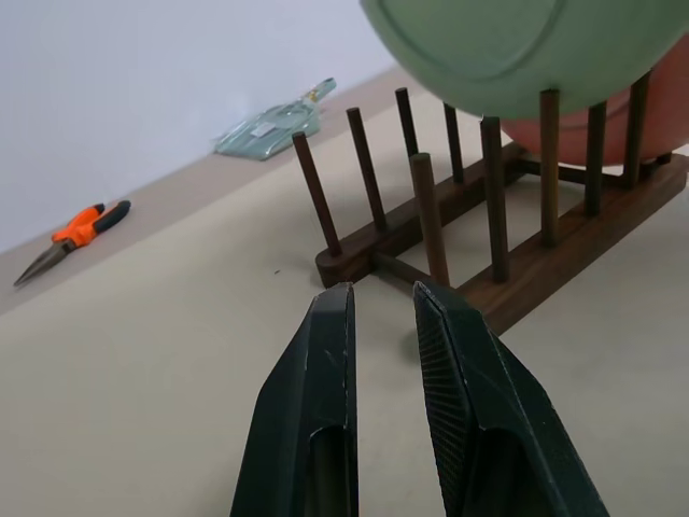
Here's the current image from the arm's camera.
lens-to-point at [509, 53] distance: 18.7 cm
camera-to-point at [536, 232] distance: 25.8 cm
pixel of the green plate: [506, 44]
